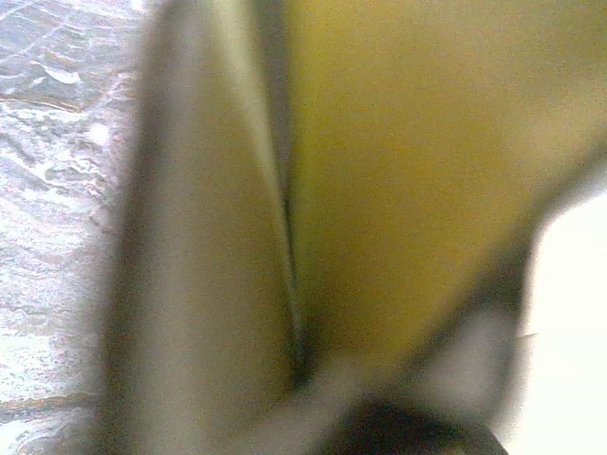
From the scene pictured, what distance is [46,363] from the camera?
25.6cm

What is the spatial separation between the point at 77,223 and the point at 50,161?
61 millimetres

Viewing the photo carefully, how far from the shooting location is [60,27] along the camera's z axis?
348 mm

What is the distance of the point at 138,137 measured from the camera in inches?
12.75

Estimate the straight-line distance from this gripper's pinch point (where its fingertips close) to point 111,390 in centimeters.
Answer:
22.7

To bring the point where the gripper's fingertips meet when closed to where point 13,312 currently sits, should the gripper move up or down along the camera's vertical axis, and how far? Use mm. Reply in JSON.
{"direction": "down", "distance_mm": 25}

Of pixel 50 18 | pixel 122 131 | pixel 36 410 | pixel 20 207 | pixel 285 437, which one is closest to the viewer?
pixel 285 437

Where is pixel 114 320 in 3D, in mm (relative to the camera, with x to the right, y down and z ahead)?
(-143, 69, 273)

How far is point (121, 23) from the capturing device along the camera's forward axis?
1.191 ft

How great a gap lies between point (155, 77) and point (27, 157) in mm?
130

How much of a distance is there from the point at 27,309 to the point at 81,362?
0.181ft

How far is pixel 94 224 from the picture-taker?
0.29 meters

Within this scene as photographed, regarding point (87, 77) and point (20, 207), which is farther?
point (87, 77)

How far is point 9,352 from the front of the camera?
254 millimetres

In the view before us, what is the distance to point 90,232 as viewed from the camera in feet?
0.95

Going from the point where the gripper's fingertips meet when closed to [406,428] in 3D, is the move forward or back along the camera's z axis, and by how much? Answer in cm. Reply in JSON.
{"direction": "back", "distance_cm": 3.6}

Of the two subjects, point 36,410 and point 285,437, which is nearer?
point 285,437

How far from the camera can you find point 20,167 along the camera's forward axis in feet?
0.98

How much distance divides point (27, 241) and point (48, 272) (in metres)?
0.03

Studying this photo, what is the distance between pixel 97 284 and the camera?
27.9 centimetres

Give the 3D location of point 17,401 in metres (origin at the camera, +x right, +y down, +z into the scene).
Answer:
(-0.194, 0.116, 0.246)

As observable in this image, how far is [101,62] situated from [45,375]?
0.27 metres

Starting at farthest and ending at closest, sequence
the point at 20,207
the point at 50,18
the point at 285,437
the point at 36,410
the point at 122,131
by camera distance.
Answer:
the point at 50,18 → the point at 122,131 → the point at 20,207 → the point at 36,410 → the point at 285,437

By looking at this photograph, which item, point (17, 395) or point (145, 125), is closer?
point (17, 395)

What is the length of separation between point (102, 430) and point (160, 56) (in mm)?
323

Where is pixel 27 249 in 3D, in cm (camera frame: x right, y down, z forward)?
(-21.3, 1.6, 27.8)

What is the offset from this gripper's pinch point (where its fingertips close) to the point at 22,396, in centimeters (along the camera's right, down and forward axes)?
(-19.3, 7.8, 15.4)
